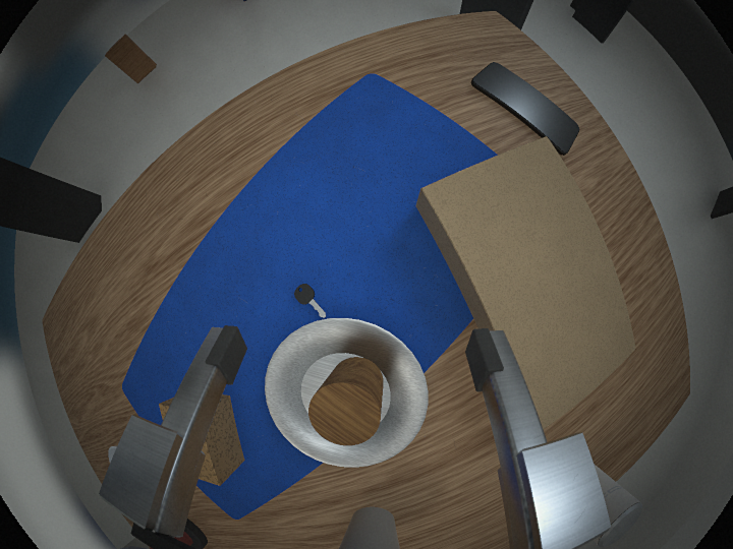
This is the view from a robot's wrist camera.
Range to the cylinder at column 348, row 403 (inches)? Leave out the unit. 6.5
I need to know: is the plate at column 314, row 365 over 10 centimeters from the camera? yes
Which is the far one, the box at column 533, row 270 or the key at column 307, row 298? key
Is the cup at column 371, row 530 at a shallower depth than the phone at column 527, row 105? yes
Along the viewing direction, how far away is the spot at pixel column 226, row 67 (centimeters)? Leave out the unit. 101.5
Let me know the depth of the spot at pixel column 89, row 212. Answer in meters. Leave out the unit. 0.952
